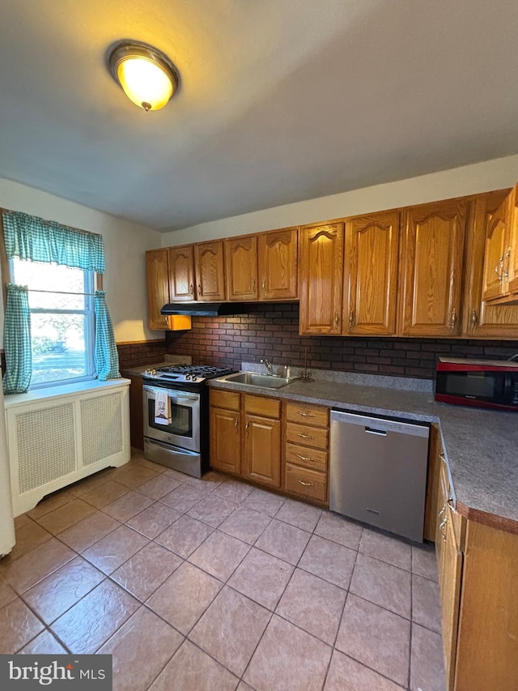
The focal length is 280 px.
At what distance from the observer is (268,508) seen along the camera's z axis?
7.36 ft

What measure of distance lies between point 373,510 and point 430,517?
1.12 ft

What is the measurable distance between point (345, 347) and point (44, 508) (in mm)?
2805

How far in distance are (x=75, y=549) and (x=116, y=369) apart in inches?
62.3

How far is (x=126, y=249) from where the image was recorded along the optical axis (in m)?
3.25

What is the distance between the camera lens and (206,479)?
8.64ft

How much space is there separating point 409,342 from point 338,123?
64.0 inches

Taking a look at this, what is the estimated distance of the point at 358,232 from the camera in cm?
216

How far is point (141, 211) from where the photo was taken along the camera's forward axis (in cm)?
295

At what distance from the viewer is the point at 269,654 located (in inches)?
49.1

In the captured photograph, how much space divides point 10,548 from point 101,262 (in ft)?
7.96

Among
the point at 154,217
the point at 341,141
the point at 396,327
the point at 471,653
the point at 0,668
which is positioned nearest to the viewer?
the point at 471,653

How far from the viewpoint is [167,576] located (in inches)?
63.9

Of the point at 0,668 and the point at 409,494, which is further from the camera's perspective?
the point at 409,494

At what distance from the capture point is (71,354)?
9.32ft

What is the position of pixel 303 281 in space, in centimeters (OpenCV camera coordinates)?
(37, -54, 239)

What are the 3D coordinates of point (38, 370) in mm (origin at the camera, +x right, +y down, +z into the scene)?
(-2010, 229, 2568)

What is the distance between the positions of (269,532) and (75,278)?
2897 mm

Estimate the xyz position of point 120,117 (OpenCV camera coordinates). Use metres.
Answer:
(-0.76, -1.24, 1.54)

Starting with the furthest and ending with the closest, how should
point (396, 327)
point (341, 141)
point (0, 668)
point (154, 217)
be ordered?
point (154, 217) > point (396, 327) > point (341, 141) > point (0, 668)

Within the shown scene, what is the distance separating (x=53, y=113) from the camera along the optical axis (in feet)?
5.00

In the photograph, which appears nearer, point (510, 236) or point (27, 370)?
point (510, 236)

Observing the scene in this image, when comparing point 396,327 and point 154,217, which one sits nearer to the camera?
point 396,327
